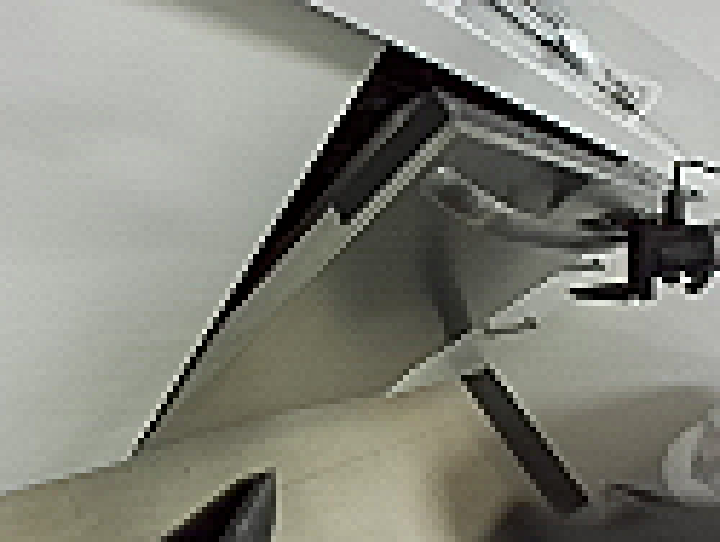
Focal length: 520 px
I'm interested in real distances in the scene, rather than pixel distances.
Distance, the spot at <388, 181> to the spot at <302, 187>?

Roughly 3.4 inches

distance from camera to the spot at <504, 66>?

Roughly 17.8 inches

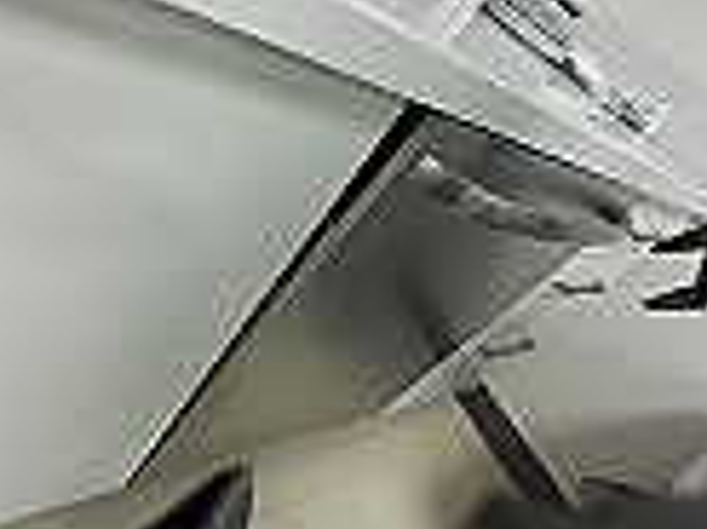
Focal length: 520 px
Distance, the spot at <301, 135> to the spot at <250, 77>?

Roughly 2.9 inches

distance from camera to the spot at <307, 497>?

Roughly 43.5 inches

